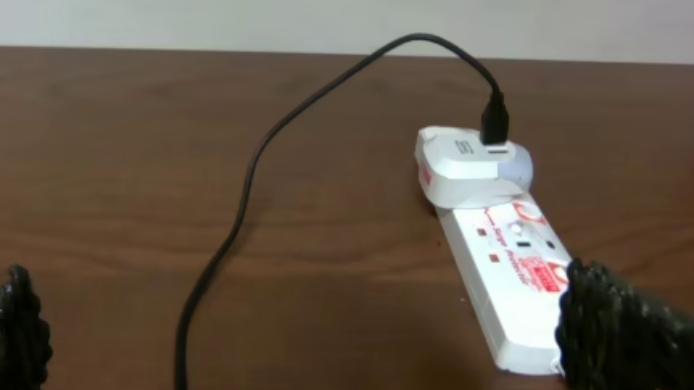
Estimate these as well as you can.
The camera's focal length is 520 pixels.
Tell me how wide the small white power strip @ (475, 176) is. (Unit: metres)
roughly 0.064 m

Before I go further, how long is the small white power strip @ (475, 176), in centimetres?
It measures roughly 15.6 cm.

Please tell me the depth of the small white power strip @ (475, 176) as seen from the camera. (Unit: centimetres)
The depth is 32.9 cm.

